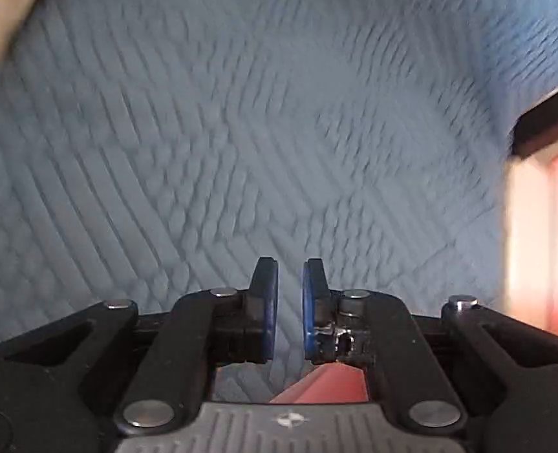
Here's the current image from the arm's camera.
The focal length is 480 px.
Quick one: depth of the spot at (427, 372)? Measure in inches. 2.8
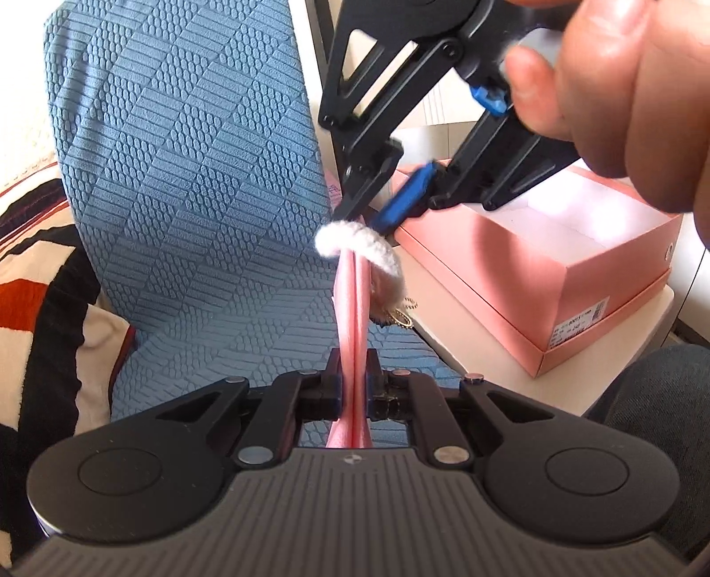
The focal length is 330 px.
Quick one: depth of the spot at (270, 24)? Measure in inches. 11.9
